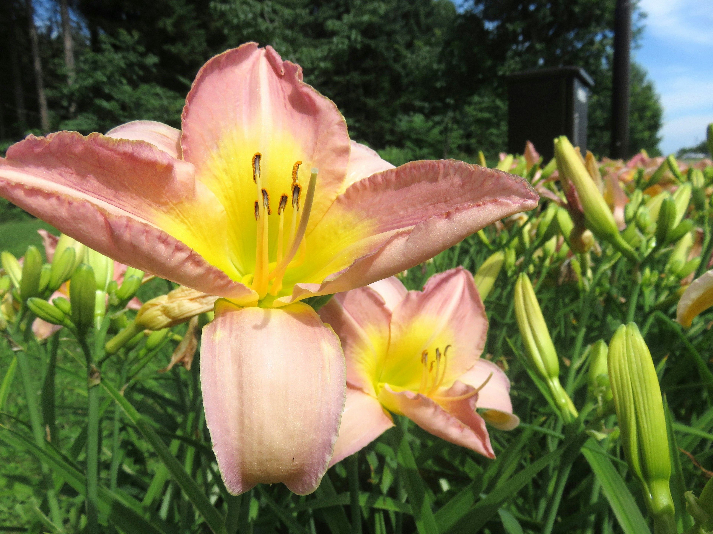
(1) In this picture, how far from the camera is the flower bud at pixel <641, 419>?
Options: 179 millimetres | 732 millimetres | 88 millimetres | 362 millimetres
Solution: 179 millimetres
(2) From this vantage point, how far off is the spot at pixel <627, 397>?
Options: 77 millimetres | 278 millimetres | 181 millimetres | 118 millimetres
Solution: 181 millimetres
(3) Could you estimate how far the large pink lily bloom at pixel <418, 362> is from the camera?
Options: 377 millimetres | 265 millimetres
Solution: 265 millimetres
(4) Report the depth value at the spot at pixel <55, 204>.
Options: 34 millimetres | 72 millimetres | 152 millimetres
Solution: 152 millimetres
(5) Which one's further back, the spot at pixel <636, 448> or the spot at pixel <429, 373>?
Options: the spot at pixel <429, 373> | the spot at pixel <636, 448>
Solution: the spot at pixel <429, 373>
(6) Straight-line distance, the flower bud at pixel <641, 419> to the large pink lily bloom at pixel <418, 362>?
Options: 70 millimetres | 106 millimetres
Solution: 106 millimetres
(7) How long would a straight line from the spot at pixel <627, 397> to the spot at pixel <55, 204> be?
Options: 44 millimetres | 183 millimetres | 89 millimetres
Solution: 183 millimetres
